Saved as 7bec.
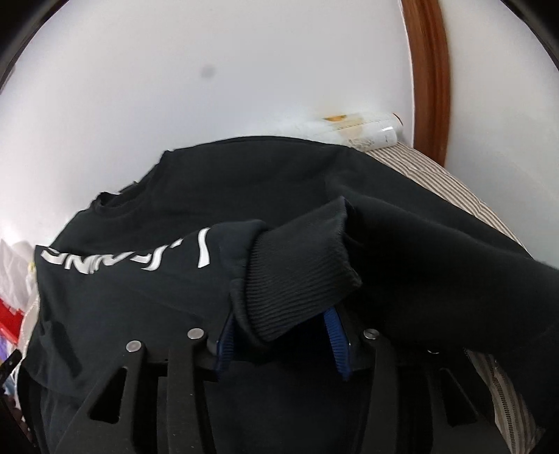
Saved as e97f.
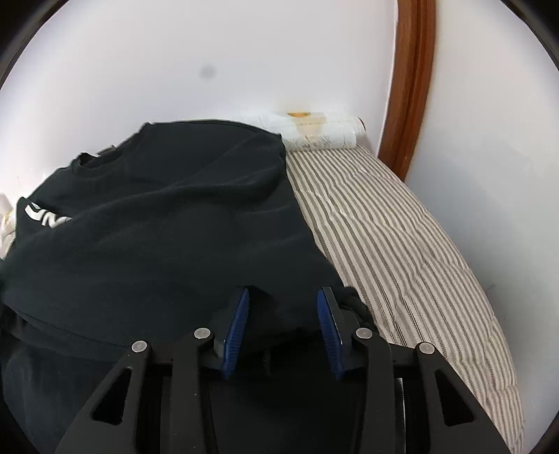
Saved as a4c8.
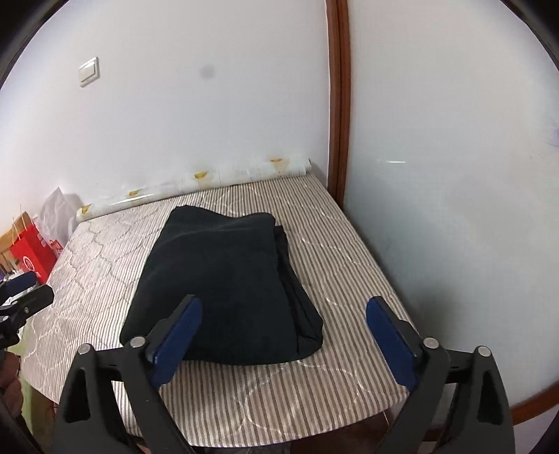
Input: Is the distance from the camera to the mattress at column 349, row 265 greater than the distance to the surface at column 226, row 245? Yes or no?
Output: Yes.
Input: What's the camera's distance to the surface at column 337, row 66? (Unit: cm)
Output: 51.0
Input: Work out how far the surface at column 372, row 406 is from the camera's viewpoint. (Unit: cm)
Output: 19.7
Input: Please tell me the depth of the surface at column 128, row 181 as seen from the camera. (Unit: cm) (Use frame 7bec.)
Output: 29.3
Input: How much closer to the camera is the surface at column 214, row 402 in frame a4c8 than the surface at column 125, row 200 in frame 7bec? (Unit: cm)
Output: 4.5
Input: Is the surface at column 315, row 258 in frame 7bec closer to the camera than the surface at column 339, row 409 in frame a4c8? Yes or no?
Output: Yes.
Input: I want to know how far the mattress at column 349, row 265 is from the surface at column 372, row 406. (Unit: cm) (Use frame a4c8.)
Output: 27.3
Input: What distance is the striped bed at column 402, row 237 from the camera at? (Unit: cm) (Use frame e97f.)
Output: 20.4
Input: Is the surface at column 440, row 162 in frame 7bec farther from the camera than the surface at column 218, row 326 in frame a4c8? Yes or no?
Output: Yes.
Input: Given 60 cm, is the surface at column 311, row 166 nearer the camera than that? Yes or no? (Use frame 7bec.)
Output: Yes.
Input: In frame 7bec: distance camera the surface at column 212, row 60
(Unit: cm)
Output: 21.9
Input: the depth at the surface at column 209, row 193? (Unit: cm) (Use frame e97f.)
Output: 19.8
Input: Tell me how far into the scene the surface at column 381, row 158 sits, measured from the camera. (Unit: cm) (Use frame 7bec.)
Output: 28.3
